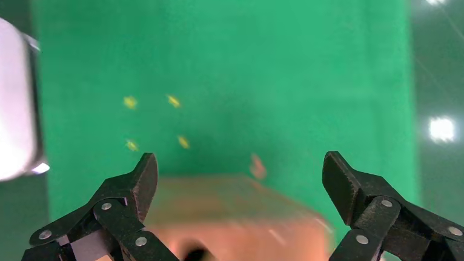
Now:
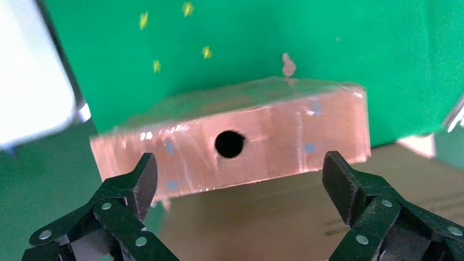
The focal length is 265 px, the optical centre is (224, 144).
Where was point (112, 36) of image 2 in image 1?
[96, 108]
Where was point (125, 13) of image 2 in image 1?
[115, 91]
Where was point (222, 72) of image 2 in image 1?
[193, 164]
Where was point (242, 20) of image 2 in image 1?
[220, 123]
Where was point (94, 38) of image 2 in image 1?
[77, 105]
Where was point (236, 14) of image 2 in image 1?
[216, 117]
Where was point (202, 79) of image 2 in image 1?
[172, 165]
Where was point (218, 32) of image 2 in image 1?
[197, 128]
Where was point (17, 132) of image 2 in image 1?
out of view
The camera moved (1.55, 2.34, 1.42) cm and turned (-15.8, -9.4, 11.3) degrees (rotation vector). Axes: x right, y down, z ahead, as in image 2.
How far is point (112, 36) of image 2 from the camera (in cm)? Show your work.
Match in image 1: (96, 108)
Lens distortion: small
Corrected for the turn = (96, 108) rotated by (15.8, 9.4, -11.3) degrees = (128, 57)
Shift in y = 57 - 36 = 21 px
Pixels from centre = 57 - 144 = -87 px
Depth = (focal length * move down - pixels from centre * move ahead) / shift = (265 * 2.34 - (-87) * 1.42) / 21 = (620.1 - (-123.54)) / 21 = 743.64 / 21 = 35.4 cm
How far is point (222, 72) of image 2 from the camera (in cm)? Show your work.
Match in image 1: (193, 164)
Lens distortion: small
Corrected for the turn = (193, 164) rotated by (15.8, 9.4, -11.3) degrees = (234, 92)
Shift in y = 92 - 72 = 20 px
Pixels from centre = 92 - 144 = -52 px
Depth = (focal length * move down - pixels from centre * move ahead) / shift = (265 * 2.34 - (-52) * 1.42) / 20 = (620.1 - (-73.84)) / 20 = 693.94 / 20 = 34.7 cm
